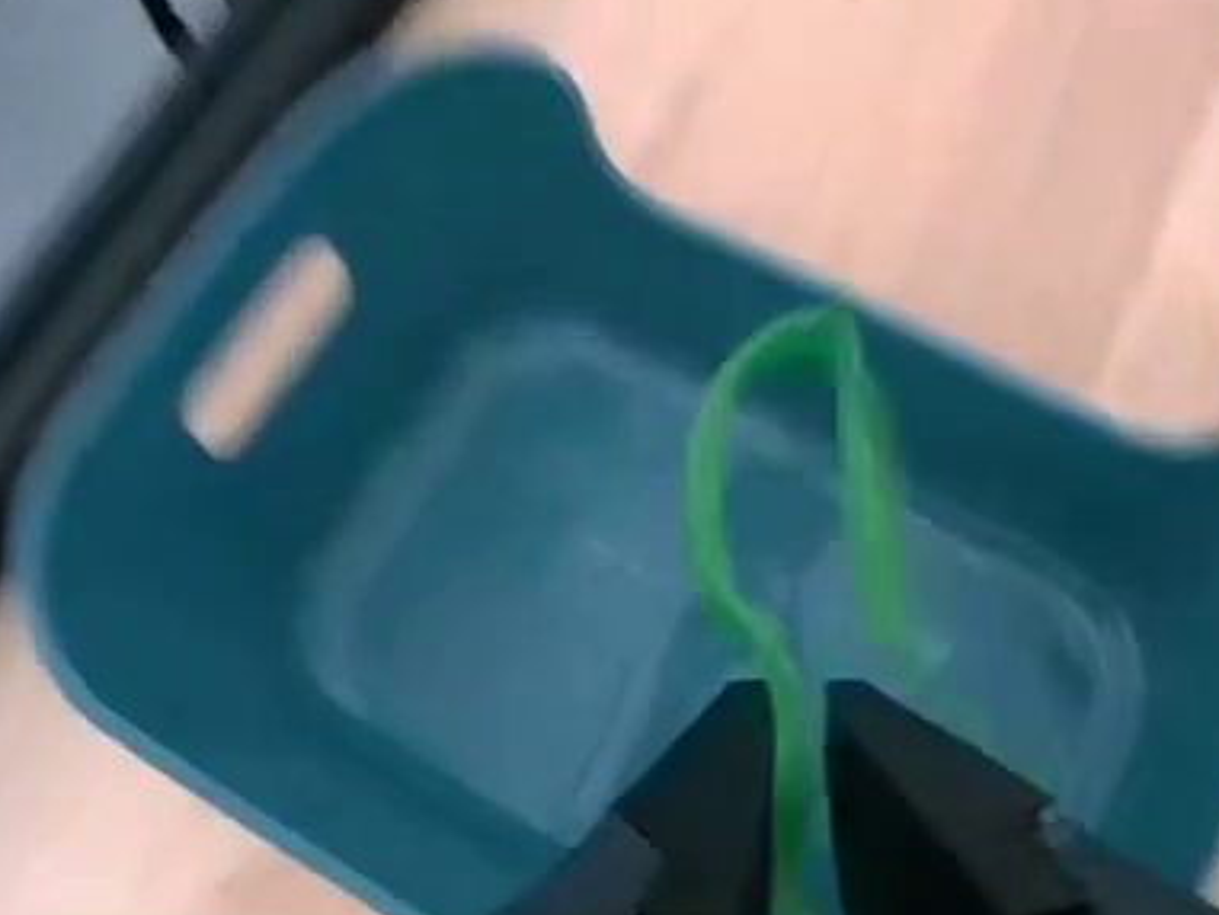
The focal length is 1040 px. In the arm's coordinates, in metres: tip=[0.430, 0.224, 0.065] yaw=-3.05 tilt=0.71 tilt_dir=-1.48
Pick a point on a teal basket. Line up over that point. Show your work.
Teal basket: pixel (158, 555)
Spot straight below the gripper: (776, 817)
Offset right in the image ≈ -0.084 m
Offset up in the image ≈ 0.029 m
Image right, in the arm's axes = (cos(yaw), sin(yaw)) = (cos(-3.05), sin(-3.05)) = (-0.996, -0.091)
Image up, in the arm's axes = (-sin(yaw), cos(yaw)) = (0.091, -0.996)
Move = offset right × image right + offset up × image up = -0.084 × (-0.996, -0.091) + 0.029 × (0.091, -0.996) = (0.086, -0.021) m
Goal = tip + move = (0.430, 0.224) + (0.086, -0.021) = (0.516, 0.203) m
Length of the move = √(0.086² + (-0.021)²) = 0.089 m
Lined up before moving (within 0.02 m)? 0.089 ≥ 0.02, so no
